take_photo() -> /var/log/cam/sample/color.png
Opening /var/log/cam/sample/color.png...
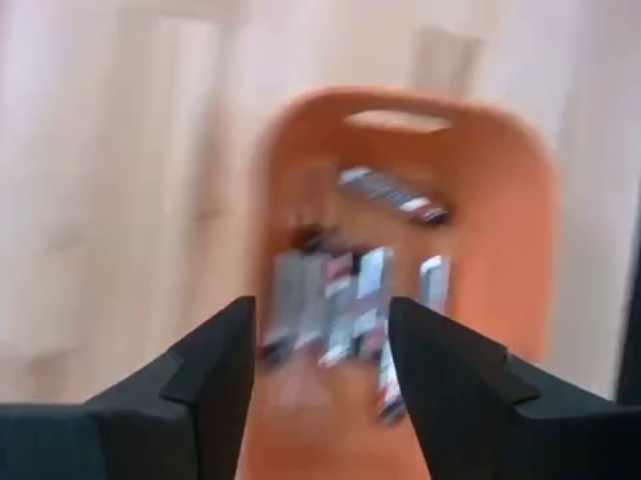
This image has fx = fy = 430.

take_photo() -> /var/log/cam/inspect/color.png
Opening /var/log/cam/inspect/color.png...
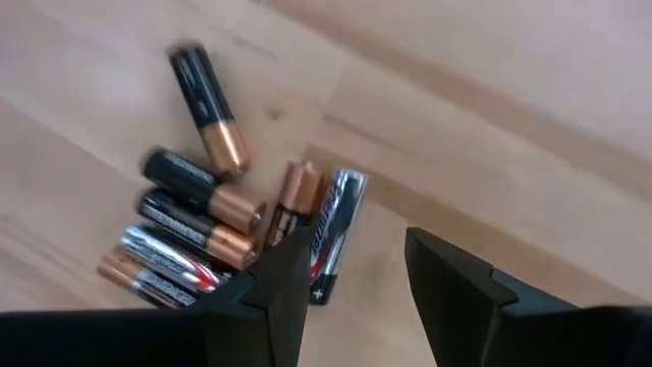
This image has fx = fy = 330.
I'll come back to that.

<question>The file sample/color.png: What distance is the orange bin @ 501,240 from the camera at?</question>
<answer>about 18.2 centimeters</answer>
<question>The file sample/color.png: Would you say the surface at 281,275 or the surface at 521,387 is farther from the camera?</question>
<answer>the surface at 281,275</answer>
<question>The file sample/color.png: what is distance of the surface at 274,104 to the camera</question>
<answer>about 20.0 centimeters</answer>
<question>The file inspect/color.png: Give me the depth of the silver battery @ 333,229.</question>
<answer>about 11.7 centimeters</answer>
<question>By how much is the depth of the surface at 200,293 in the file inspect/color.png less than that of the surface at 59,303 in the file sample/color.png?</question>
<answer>5.5 centimeters</answer>
